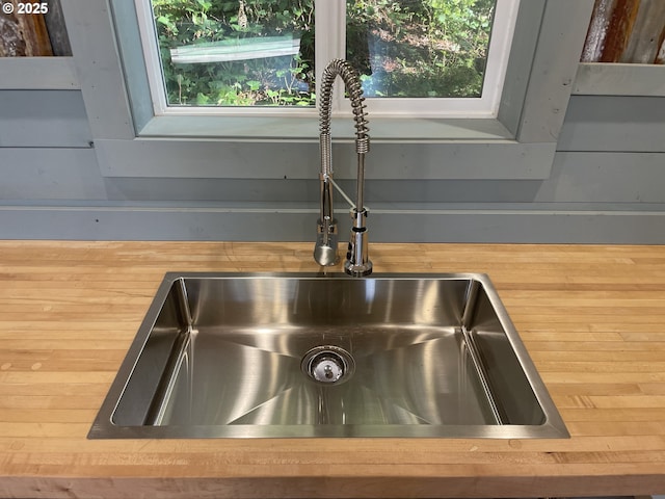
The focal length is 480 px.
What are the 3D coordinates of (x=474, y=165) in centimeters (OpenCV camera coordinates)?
(33, -20, 113)

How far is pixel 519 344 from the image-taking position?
2.89 feet

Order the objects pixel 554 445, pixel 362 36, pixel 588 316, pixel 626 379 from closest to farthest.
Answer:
1. pixel 554 445
2. pixel 626 379
3. pixel 588 316
4. pixel 362 36

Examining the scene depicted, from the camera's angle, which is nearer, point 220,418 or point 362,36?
point 220,418

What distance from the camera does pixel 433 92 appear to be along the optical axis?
1.25m

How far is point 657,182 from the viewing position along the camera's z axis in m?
1.18

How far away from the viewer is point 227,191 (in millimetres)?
1180

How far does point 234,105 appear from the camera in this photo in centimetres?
126

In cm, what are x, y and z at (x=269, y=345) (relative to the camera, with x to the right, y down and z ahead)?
(-14, 22, 108)

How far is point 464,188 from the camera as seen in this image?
118 cm

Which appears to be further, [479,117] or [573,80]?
[479,117]

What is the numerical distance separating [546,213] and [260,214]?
2.34ft

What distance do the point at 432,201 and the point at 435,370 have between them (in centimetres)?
42

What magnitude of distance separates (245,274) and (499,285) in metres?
0.56

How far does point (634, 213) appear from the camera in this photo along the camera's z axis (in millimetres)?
1200

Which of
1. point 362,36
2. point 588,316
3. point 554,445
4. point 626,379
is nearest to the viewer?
point 554,445

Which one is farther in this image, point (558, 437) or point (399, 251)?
point (399, 251)

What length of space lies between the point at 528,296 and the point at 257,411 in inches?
24.0

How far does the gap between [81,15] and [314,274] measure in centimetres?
72

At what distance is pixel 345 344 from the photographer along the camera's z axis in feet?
3.56

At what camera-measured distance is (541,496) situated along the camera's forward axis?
667 millimetres

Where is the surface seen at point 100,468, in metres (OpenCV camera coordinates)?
(-0.31, 0.30, 0.65)

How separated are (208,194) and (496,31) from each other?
2.66 feet
